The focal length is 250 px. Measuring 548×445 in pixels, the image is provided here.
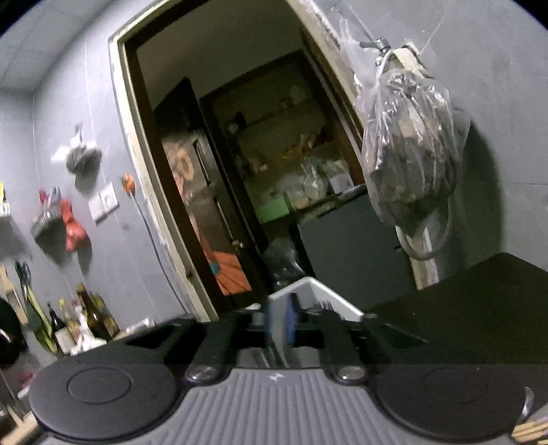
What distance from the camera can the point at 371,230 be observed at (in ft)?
3.314

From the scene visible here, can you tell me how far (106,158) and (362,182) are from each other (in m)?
1.579

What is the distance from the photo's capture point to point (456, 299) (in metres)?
0.332

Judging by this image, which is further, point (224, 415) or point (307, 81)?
point (307, 81)

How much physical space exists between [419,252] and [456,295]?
289 mm

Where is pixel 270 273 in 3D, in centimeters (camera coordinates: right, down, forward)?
(-4.8, 23.5, 166.3)

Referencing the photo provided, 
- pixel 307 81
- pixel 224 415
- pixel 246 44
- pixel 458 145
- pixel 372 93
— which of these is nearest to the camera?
pixel 224 415

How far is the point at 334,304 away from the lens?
19.3cm

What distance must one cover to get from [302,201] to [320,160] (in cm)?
34.0

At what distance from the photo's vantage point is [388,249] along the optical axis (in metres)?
1.013

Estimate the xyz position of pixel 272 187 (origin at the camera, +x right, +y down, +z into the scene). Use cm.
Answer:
(-4.1, -38.8, 192.9)

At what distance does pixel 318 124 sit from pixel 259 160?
21.21 inches

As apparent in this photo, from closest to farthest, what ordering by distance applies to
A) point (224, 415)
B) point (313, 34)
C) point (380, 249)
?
point (224, 415), point (313, 34), point (380, 249)

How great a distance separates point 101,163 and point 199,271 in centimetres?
57.9

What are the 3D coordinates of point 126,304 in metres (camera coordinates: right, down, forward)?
(-0.618, 0.273, 0.878)

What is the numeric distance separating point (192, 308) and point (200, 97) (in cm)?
175.9

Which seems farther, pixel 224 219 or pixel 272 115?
pixel 272 115

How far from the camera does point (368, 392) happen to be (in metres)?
0.046

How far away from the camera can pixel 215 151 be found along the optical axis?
1.508 meters

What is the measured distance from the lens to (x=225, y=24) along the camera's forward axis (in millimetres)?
1109

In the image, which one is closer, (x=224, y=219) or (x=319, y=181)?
(x=224, y=219)

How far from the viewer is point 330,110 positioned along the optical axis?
5.498ft

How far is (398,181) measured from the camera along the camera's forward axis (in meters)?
0.351
